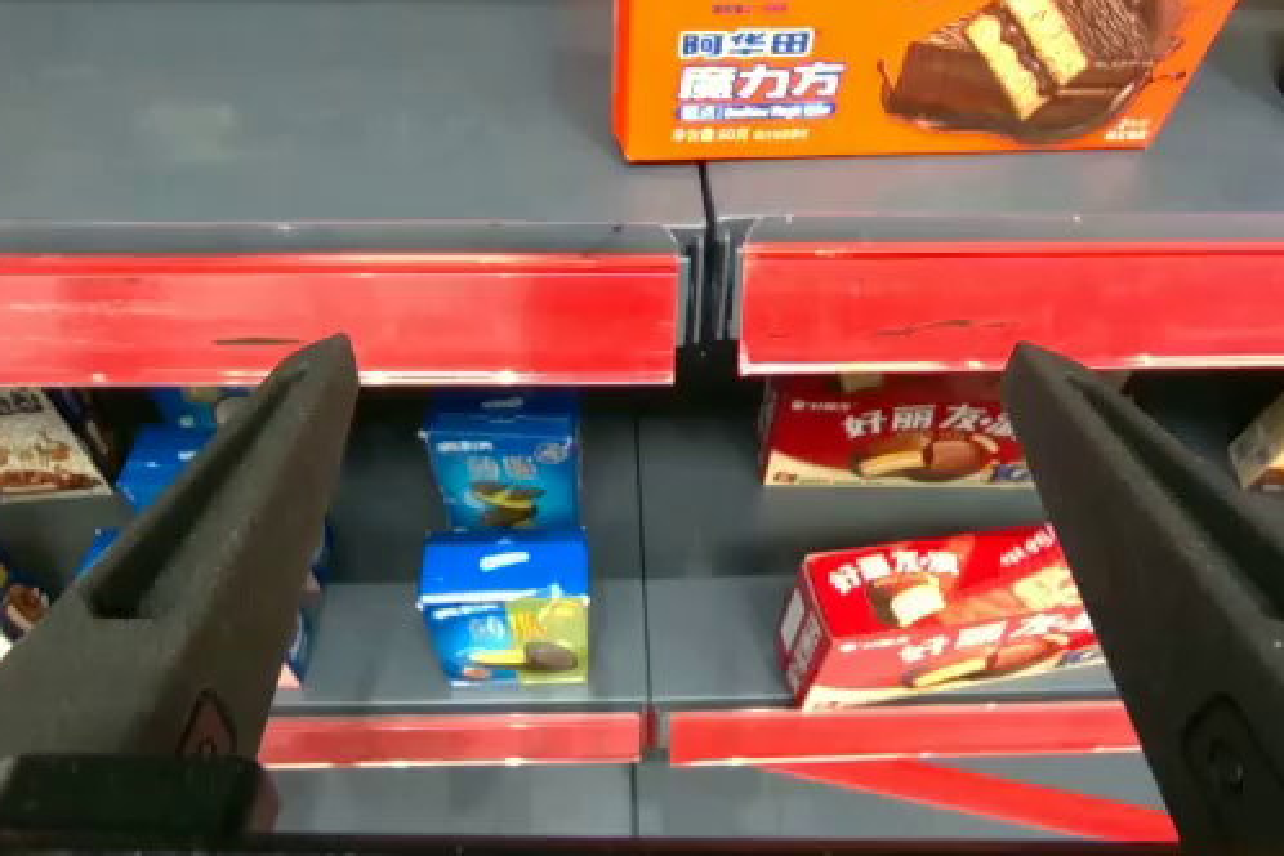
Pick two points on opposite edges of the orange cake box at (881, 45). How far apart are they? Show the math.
True size ≈ 17.3 cm
Edge pixels: (617, 45), (1207, 45)
Apparent size = 1207 - 617 = 590 px
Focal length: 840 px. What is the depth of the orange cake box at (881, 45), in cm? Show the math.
Distance from the camera = focal length × true size / apparent size = 840 × 17.3 / 590 = 24.6 cm
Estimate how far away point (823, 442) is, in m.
0.630
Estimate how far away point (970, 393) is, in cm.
58.6
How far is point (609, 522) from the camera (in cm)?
63.9
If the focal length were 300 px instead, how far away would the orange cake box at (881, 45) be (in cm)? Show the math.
Distance from the camera = focal length × true size / apparent size = 300 × 17.3 / 590 = 8.8 cm
